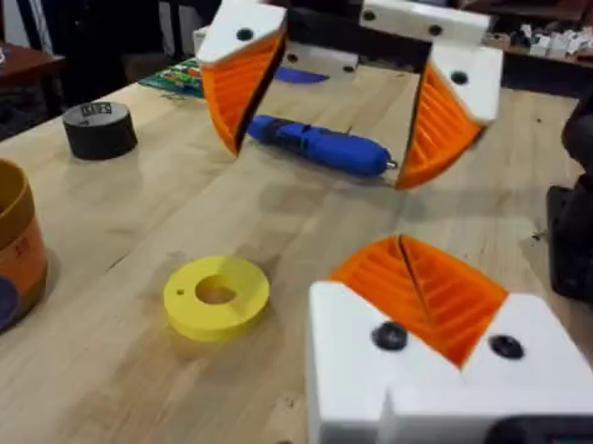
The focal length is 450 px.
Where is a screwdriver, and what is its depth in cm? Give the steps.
Location: (344, 152)
Endpoints: (318, 163), (326, 129)
Size in pixels = √((326 − 318)² + (163 − 129)²) = 35 px
Physical size ≈ 4.4 cm
Depth = focal length × physical size ÷ size in pixels = 450 × 4.4 ÷ 35 = 56.6 cm
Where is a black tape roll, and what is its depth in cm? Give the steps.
Location: (99, 125)
Endpoints: (68, 138), (132, 122)
Size in pixels = √((132 − 68)² + (138 − 122)²) = 66 px
Physical size ≈ 8.2 cm
Depth = focal length × physical size ÷ size in pixels = 450 × 8.2 ÷ 66 = 55.9 cm
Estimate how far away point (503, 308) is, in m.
0.123
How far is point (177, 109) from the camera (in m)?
0.737
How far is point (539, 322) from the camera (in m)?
0.117
